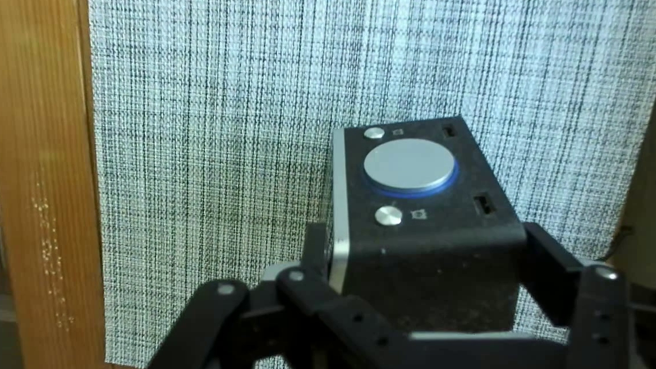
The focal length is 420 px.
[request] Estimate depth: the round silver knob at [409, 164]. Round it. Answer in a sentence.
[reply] Looking through the camera, the round silver knob at [409, 164] is about 7 inches away.
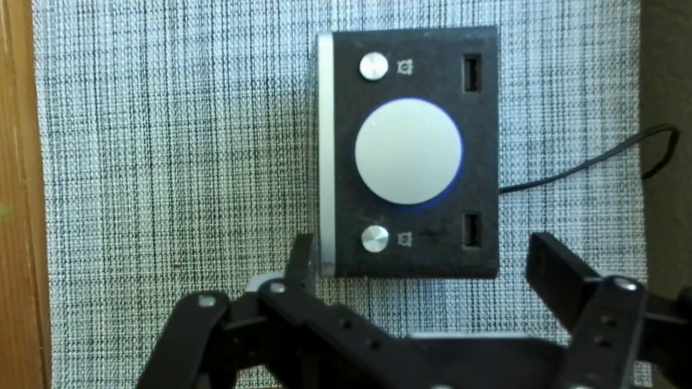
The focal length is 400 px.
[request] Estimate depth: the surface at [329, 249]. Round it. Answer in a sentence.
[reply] Looking through the camera, the surface at [329, 249] is about 6 inches away.
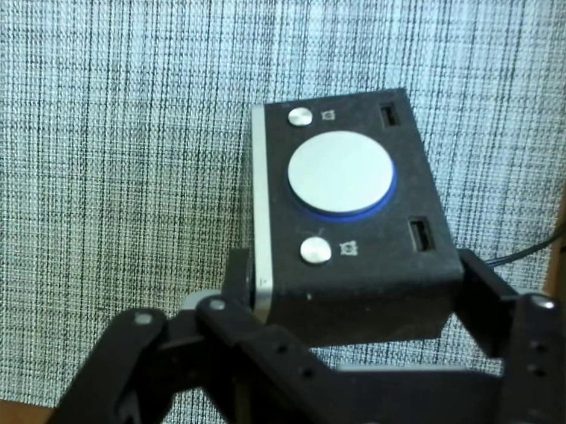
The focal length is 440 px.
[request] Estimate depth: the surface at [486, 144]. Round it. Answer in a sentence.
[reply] Looking through the camera, the surface at [486, 144] is about 9 inches away.
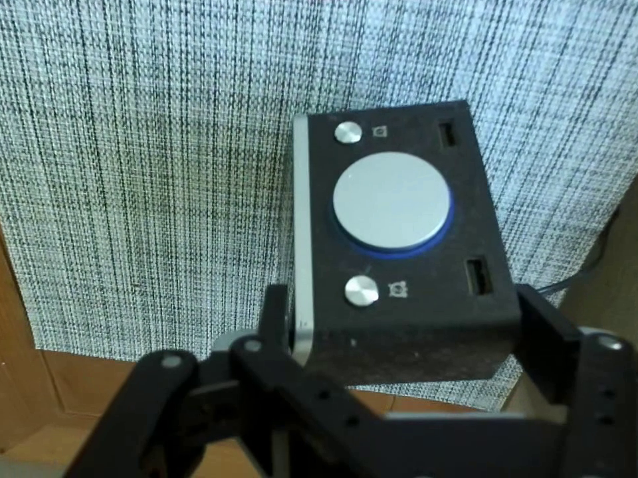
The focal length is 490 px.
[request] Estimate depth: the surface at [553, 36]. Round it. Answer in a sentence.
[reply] Looking through the camera, the surface at [553, 36] is about 8 inches away.
